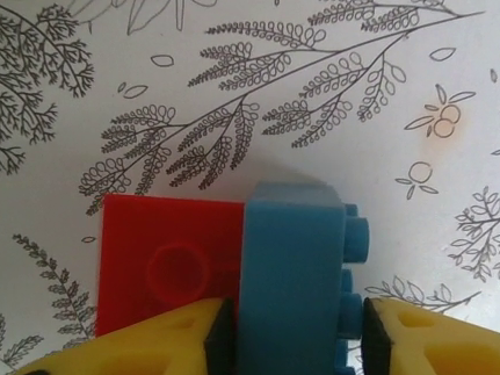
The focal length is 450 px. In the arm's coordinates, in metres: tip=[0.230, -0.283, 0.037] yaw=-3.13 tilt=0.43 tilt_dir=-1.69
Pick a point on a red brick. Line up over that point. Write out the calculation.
Red brick: pixel (164, 264)
Going straight down, the gripper lands at: (298, 319)
Gap right in the image ≈ -0.029 m
Gap up in the image ≈ 0.011 m
Image right, in the arm's axes = (cos(yaw), sin(yaw)) = (cos(-3.13), sin(-3.13)) = (-1.000, -0.012)
Image up, in the arm's axes = (-sin(yaw), cos(yaw)) = (0.012, -1.000)
Move = gap right · image right + gap up · image up = -0.029 · (-1.000, -0.012) + 0.011 · (0.012, -1.000) = (0.029, -0.011) m
Target = tip + move = (0.230, -0.283) + (0.029, -0.011) = (0.259, -0.294) m
Length of the move = √(0.029² + (-0.011)²) = 0.031 m
Lined up to begin with (within 0.02 m)? 0.031 ≥ 0.02, so no
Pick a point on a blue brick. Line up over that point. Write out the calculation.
Blue brick: pixel (292, 259)
Going straight down, the gripper lands at: (298, 319)
Gap right in the image ≈ -0.002 m
Gap up in the image ≈ 0.015 m
Image right, in the arm's axes = (cos(yaw), sin(yaw)) = (cos(-3.13), sin(-3.13)) = (-1.000, -0.012)
Image up, in the arm's axes = (-sin(yaw), cos(yaw)) = (0.012, -1.000)
Move = gap right · image right + gap up · image up = -0.002 · (-1.000, -0.012) + 0.015 · (0.012, -1.000) = (0.002, -0.015) m
Target = tip + move = (0.230, -0.283) + (0.002, -0.015) = (0.232, -0.298) m
Length of the move = √(0.002² + (-0.015)²) = 0.015 m
Lined up to begin with (within 0.02 m)? 0.015 < 0.02, so yes
